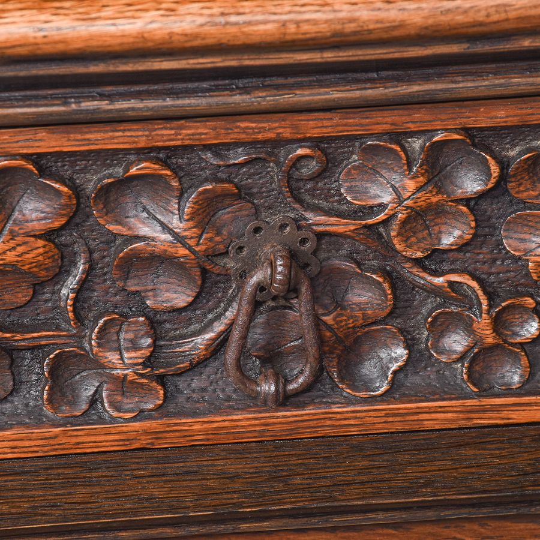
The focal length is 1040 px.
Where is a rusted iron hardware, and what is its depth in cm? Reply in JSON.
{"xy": [266, 281], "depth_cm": 39.6}
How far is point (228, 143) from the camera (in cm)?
38.8
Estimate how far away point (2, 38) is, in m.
0.346
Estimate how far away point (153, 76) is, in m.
0.363
